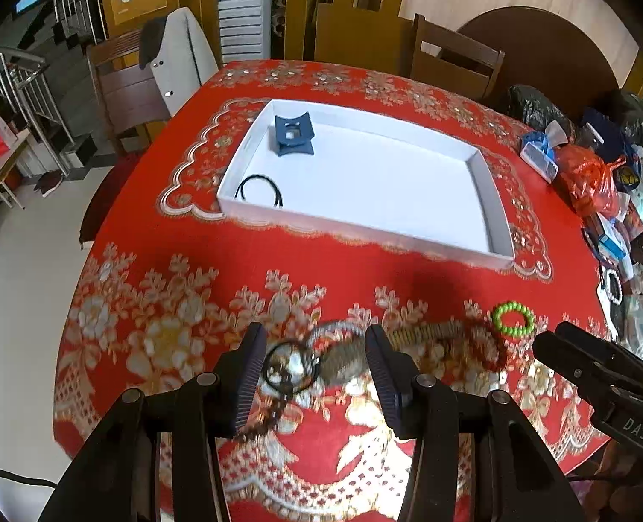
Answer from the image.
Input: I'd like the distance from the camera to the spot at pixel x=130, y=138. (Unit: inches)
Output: about 55.2 inches
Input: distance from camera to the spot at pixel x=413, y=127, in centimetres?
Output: about 34.4 centimetres
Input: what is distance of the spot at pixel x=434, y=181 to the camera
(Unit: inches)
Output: about 13.1 inches
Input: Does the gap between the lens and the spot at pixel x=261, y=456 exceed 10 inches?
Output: no
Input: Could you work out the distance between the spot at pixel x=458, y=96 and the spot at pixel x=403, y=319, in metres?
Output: about 0.649 metres
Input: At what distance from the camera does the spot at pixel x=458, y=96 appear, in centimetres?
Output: about 53.5 centimetres
